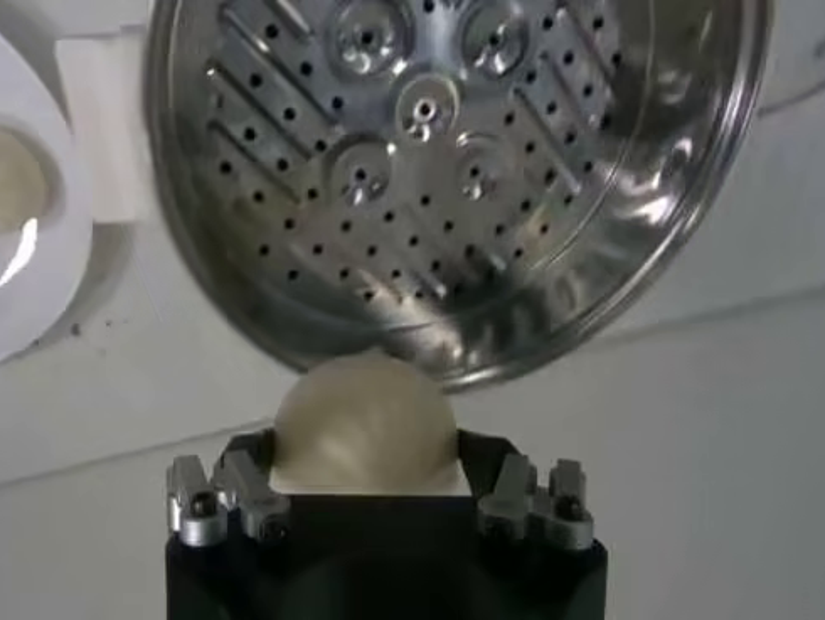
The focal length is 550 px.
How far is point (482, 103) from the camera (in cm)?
30.5
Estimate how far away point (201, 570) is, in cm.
13.2
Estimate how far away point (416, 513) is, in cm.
15.7
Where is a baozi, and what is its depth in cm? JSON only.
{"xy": [357, 425], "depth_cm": 22.2}
